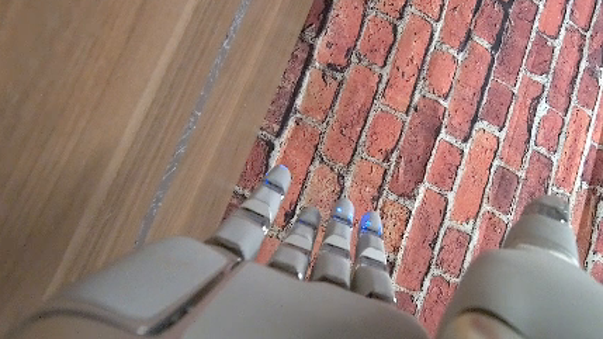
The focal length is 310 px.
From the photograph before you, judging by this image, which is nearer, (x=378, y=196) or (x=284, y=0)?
(x=284, y=0)

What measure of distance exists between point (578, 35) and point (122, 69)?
84.4 centimetres

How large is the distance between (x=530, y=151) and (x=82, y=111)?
2.286 feet

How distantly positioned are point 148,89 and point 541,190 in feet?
2.24

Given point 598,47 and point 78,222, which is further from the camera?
point 598,47

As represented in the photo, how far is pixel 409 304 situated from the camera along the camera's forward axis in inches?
20.74

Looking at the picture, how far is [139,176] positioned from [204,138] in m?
0.10

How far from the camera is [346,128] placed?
1.904ft

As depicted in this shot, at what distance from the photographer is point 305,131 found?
58.5 centimetres

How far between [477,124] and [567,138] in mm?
218

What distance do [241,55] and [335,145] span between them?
249 mm

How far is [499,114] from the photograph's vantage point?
1.913ft

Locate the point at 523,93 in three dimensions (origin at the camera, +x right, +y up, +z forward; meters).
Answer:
(0.458, 0.147, 0.593)

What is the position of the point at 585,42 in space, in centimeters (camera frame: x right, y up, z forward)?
(62.4, 26.1, 61.9)

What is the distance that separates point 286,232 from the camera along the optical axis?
55.3cm

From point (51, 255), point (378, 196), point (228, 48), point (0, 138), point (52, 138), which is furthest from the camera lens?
point (378, 196)

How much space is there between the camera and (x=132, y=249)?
0.29 metres

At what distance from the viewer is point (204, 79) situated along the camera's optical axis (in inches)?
12.26

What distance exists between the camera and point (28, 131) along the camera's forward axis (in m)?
0.17

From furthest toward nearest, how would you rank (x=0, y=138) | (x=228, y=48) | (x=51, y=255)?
(x=228, y=48)
(x=51, y=255)
(x=0, y=138)

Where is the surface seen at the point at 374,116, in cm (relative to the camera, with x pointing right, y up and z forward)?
(13.9, 9.1, 58.2)

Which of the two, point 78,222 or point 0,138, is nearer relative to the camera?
point 0,138

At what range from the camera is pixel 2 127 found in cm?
15.5
